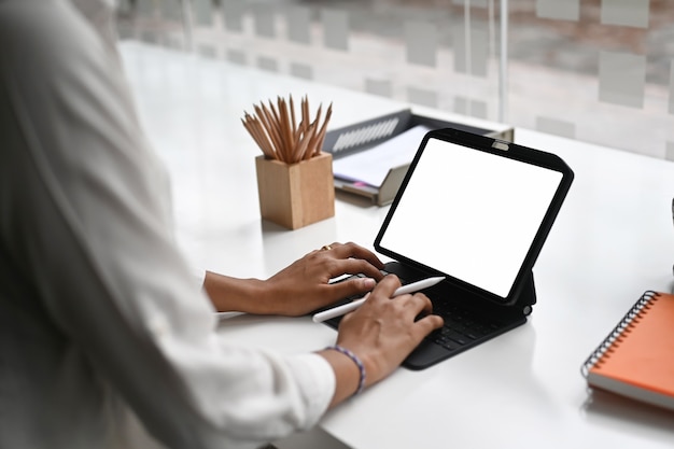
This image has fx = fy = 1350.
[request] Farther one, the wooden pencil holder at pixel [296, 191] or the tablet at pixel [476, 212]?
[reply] wooden pencil holder
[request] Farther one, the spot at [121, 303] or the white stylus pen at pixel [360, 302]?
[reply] white stylus pen at pixel [360, 302]
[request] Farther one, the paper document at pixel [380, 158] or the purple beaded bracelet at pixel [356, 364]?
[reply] paper document
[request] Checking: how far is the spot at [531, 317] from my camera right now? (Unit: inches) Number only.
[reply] 61.5
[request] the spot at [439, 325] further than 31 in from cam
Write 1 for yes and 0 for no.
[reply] 1
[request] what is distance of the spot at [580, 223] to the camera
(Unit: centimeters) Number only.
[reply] 183.9
